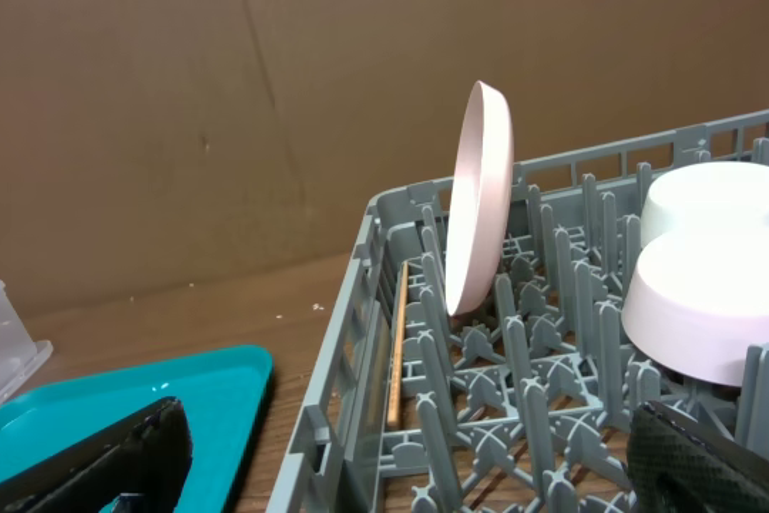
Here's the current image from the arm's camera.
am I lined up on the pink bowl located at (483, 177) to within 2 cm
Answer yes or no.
no
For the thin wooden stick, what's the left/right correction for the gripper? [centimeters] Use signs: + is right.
-1.0
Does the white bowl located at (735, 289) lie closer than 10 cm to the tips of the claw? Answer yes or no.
no
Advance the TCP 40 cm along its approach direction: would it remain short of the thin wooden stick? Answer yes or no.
no
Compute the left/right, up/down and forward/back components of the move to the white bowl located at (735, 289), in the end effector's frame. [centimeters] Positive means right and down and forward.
(17.1, 4.6, 14.0)
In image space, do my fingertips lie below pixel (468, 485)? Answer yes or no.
no
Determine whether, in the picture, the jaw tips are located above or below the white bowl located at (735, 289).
below
